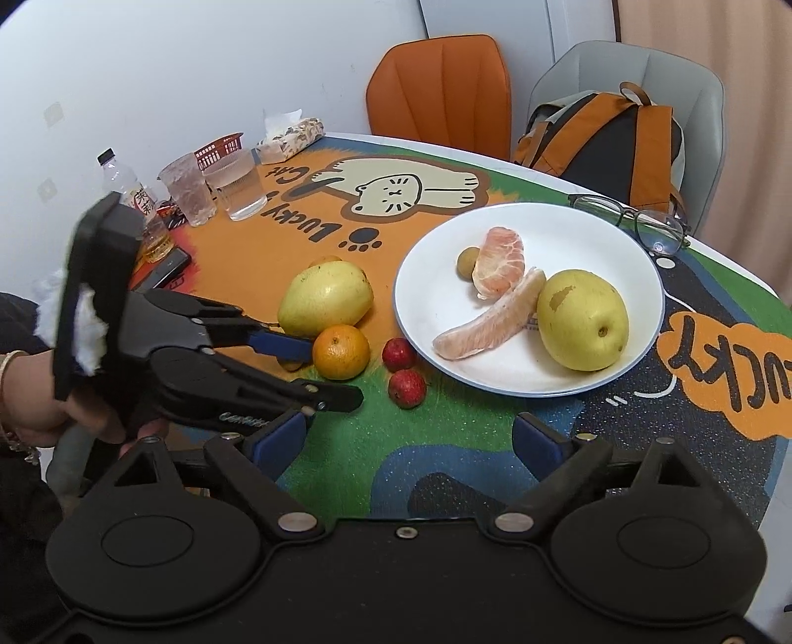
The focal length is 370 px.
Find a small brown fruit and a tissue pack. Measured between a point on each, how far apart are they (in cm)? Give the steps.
Small brown fruit: at (467, 258), depth ≈ 30.2 cm
Tissue pack: at (289, 135), depth ≈ 68.2 cm
Offset in the image plane ≈ 45.9 cm
Depth offset = 68.2 − 30.2 = 38.0 cm
Distance = √(offset in the image plane² + depth offset²) = √(45.9² + 38.0²) = 59.6 cm
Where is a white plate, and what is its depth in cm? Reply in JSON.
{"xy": [604, 233], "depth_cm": 27.9}
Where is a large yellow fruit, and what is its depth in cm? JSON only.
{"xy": [324, 297], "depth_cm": 27.3}
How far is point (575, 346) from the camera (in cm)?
19.9
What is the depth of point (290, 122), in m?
0.720
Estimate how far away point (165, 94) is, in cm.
64.5
